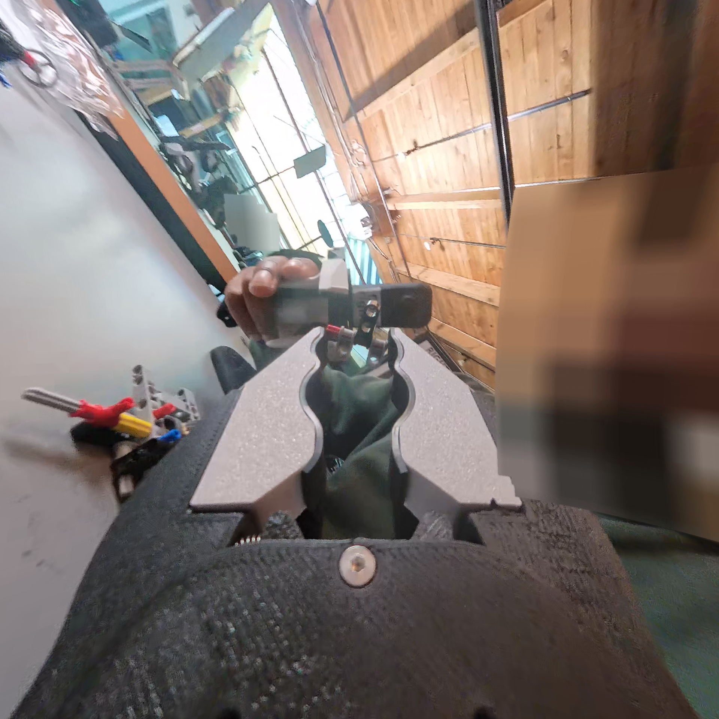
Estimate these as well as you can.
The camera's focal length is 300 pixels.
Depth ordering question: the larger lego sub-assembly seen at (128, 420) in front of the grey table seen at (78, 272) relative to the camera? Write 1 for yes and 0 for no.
1
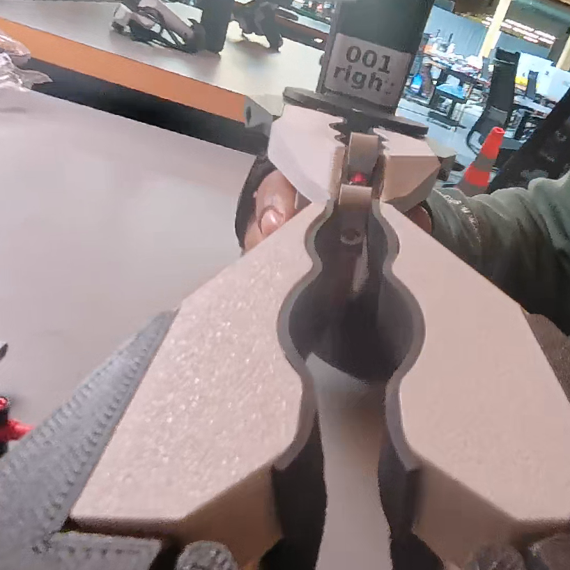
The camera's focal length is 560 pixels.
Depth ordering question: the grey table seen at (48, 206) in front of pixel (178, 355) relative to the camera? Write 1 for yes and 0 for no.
0
